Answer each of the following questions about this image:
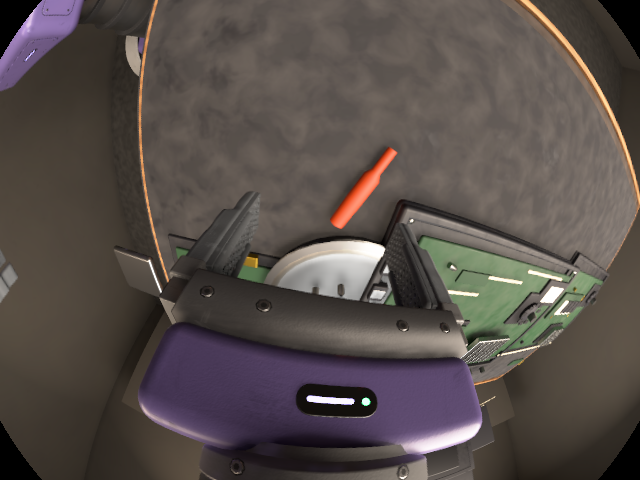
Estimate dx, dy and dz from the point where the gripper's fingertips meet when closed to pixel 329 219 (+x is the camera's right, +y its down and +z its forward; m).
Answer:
(0.010, -0.019, 0.175)

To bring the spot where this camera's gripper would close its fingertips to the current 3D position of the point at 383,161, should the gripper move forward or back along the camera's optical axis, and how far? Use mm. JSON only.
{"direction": "forward", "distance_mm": 107}

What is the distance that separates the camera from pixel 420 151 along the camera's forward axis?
26.1 centimetres

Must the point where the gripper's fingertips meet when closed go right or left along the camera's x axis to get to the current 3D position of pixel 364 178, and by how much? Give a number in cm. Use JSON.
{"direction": "right", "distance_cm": 5.3}

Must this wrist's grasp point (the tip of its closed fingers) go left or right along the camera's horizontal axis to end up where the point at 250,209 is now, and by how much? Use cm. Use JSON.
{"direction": "left", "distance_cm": 4.5}

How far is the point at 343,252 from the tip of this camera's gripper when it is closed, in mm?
182

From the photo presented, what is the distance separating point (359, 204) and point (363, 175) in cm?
3.9

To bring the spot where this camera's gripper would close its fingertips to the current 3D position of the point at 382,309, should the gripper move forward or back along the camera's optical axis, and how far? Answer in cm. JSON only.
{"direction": "back", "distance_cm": 8.5}

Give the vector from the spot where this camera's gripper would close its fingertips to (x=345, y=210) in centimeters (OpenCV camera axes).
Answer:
(3.0, -2.9, 14.2)

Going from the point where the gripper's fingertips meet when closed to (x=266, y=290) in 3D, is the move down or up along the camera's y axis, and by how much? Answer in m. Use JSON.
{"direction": "down", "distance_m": 0.026}

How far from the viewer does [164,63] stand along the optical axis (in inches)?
7.37

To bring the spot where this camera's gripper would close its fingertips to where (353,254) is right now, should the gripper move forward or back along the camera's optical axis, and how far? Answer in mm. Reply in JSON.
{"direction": "forward", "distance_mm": 178}

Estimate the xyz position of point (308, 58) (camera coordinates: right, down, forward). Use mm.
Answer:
(-14, -216, 202)

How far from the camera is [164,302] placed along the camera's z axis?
6.3 centimetres

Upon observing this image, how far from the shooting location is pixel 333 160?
27.7 cm

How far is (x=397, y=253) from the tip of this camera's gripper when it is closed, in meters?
0.052

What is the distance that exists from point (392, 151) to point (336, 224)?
125 mm

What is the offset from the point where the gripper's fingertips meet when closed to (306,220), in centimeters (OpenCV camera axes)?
(-2.5, -1.8, 17.7)

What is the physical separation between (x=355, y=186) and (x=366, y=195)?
1.9 cm

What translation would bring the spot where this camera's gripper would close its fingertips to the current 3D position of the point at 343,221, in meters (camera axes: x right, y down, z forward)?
(0.028, -0.015, 0.151)
